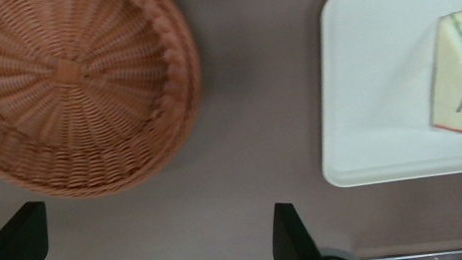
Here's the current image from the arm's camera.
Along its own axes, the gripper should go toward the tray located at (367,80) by 226mm to the right and 8mm up.
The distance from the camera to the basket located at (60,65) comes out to 441mm.
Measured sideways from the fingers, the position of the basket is 137mm to the left.
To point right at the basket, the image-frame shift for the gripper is up.
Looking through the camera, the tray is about 463mm away.
